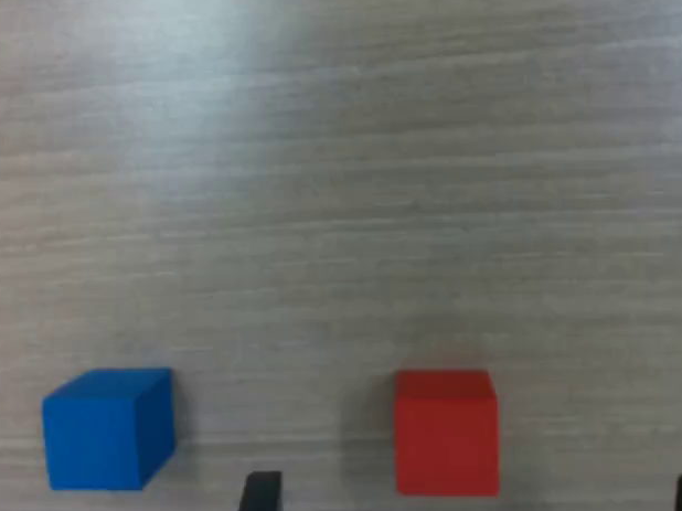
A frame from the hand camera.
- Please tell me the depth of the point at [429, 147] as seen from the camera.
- Approximately 18.5 centimeters.
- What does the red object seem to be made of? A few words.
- Painted wood or plastic
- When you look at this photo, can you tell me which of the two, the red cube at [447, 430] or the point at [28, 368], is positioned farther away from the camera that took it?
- The farther one is the point at [28, 368].
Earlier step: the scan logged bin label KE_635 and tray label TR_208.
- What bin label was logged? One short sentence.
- The bin label logged was KE_635.
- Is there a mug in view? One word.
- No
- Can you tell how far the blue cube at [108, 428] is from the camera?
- Depth: 17.4 centimeters.
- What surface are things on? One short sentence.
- They are on a greyish-brown surface with a wood-grain look.
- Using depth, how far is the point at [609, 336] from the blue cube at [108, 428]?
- approx 13.6 centimeters
